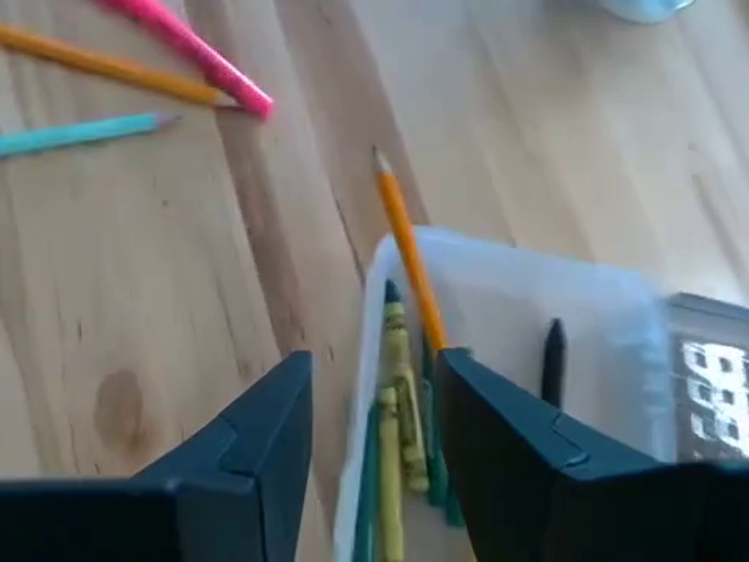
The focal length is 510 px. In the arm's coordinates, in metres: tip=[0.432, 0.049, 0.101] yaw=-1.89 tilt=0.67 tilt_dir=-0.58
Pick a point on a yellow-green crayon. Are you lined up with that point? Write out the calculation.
Yellow-green crayon: at (395, 322)
Spot straight below the gripper: (294, 398)
Gap right in the picture ≈ 0.045 m
Gap up in the picture ≈ 0.034 m
Picture right, in the arm's axes = (cos(yaw), sin(yaw)) = (cos(-1.89), sin(-1.89)) = (-0.314, -0.949)
Picture up, in the arm's axes = (-sin(yaw), cos(yaw)) = (0.949, -0.314)
Move = gap right × picture right + gap up × picture up = 0.045 × (-0.314, -0.949) + 0.034 × (0.949, -0.314) = (0.018, -0.053) m
Goal = tip + move = (0.432, 0.049) + (0.018, -0.053) = (0.450, -0.004) m
Length of the move = √(0.018² + (-0.053)²) = 0.056 m
Lined up (within 0.02 m)? 0.056 ≥ 0.02, so no
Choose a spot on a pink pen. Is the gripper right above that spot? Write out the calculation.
Pink pen: at (169, 33)
Spot straight below the gripper: (294, 398)
Gap right in the picture ≈ -0.064 m
Gap up in the picture ≈ 0.164 m
Picture right, in the arm's axes = (cos(yaw), sin(yaw)) = (cos(-1.89), sin(-1.89)) = (-0.314, -0.949)
Picture up, in the arm's axes = (-sin(yaw), cos(yaw)) = (0.949, -0.314)
Move = gap right × picture right + gap up × picture up = -0.064 × (-0.314, -0.949) + 0.164 × (0.949, -0.314) = (0.176, 0.009) m
Goal = tip + move = (0.432, 0.049) + (0.176, 0.009) = (0.608, 0.058) m
Length of the move = √(0.176² + 0.009²) = 0.176 m
Lined up (within 0.02 m)? 0.176 ≥ 0.02, so no
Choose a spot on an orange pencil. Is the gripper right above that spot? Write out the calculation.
Orange pencil: at (103, 63)
Spot straight below the gripper: (294, 398)
Gap right in the picture ≈ -0.089 m
Gap up in the picture ≈ 0.141 m
Picture right, in the arm's axes = (cos(yaw), sin(yaw)) = (cos(-1.89), sin(-1.89)) = (-0.314, -0.949)
Picture up, in the arm's axes = (-sin(yaw), cos(yaw)) = (0.949, -0.314)
Move = gap right × picture right + gap up × picture up = -0.089 × (-0.314, -0.949) + 0.141 × (0.949, -0.314) = (0.162, 0.040) m
Goal = tip + move = (0.432, 0.049) + (0.162, 0.040) = (0.594, 0.089) m
Length of the move = √(0.162² + 0.040²) = 0.167 m
Lined up (within 0.02 m)? 0.167 ≥ 0.02, so no
